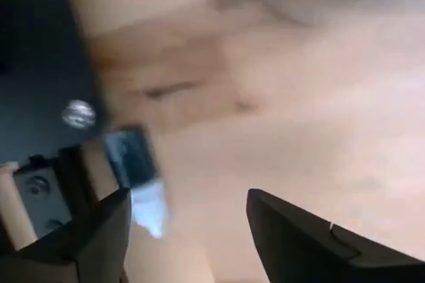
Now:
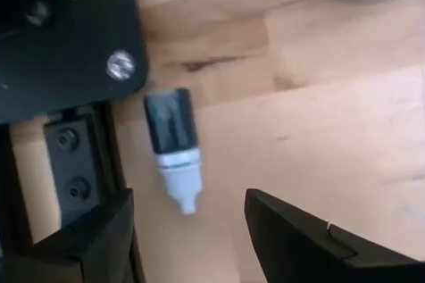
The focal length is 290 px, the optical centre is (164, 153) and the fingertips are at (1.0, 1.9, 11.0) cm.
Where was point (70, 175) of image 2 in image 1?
[47, 219]
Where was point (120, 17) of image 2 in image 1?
[70, 63]
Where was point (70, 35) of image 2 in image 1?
[22, 85]
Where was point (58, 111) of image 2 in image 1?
[24, 158]
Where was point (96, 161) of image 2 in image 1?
[70, 205]
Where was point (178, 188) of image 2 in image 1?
[145, 217]
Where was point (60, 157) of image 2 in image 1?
[33, 203]
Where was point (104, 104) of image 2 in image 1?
[70, 148]
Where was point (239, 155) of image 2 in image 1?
[202, 178]
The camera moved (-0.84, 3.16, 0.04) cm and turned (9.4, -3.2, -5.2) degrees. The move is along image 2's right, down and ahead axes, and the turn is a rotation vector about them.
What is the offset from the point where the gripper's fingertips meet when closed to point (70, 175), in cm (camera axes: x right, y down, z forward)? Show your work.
Same point in image 1: (47, 219)
Lens distortion: small
With the camera's turn undone = (47, 219) rotated by (-9.4, 3.2, 5.2) degrees = (52, 259)
Parallax in y = 259 - 175 = 84 px
Pixels from centre = 259 - 153 = 106 px
Depth = (focal length * move down - pixels from centre * move ahead) / parallax = (290 * 3.16 - 106 * 0.04) / 84 = (916.4 - 4.24) / 84 = 912.16 / 84 = 10.9 cm
Right of the camera = (x - centre x) * depth / focal length = (70 - 164) * 10.9 / 290 = -3.5 cm
Down from the camera = (y - centre y) * depth / focal length = (175 - 153) * 10.9 / 290 = 0.8 cm
Offset = (right, down, depth) - fingertips = (-3.5, 0.8, 10.9) - (1.0, 1.9, 11.0) = (-4.5, -1.1, -0.1) cm
Between the fingers? maybe
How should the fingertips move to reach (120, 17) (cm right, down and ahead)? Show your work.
Same point in image 1: (70, 63)
Lens distortion: small
With the camera's turn undone = (70, 63) rotated by (-9.4, 3.2, 5.2) degrees = (97, 107)
Parallax in y = 107 - 17 = 90 px
Pixels from centre = 107 - 153 = -46 px
Depth = (focal length * move down - pixels from centre * move ahead) / parallax = (290 * 3.16 - (-46) * 0.04) / 90 = (916.4 - (-1.84)) / 90 = 918.24 / 90 = 10.2 cm
Right of the camera = (x - centre x) * depth / focal length = (120 - 164) * 10.2 / 290 = -1.5 cm
Down from the camera = (y - centre y) * depth / focal length = (17 - 153) * 10.2 / 290 = -4.8 cm
Offset = (right, down, depth) - fingertips = (-1.5, -4.8, 10.2) - (1.0, 1.9, 11.0) = (-2.5, -6.7, -0.8) cm
Between the fingers? no
